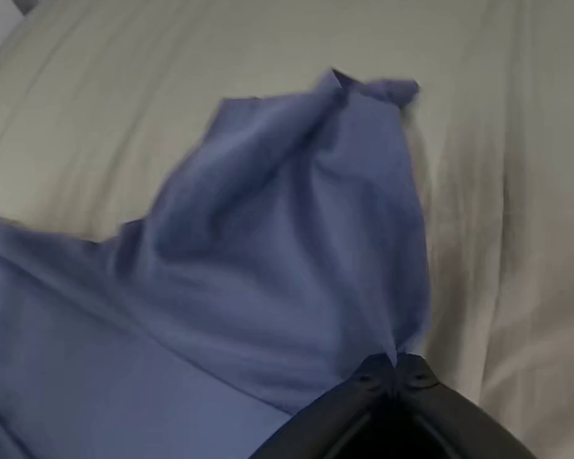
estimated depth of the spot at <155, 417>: 17.4 cm
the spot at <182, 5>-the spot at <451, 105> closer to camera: The spot at <451, 105>
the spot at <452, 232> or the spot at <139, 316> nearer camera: The spot at <452, 232>
